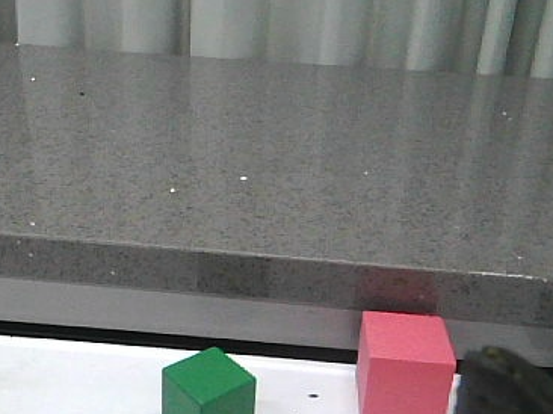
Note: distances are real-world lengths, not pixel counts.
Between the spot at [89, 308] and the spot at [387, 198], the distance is 0.284 meters.
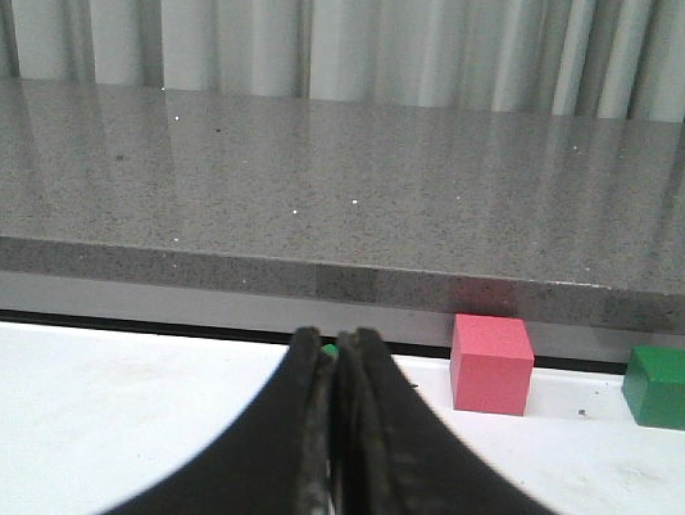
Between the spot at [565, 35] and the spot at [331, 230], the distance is 0.672 meters.
